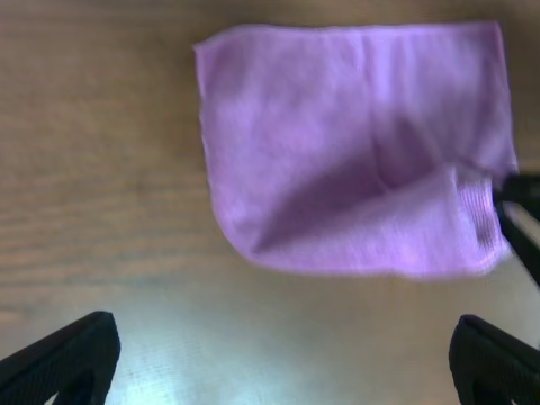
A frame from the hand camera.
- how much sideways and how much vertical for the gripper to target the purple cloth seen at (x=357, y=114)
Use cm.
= right 6.5 and up 0.4
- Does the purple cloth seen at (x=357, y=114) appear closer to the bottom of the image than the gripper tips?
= no
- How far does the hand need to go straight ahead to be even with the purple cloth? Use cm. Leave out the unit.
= 24.0
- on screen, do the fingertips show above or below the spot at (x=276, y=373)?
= above
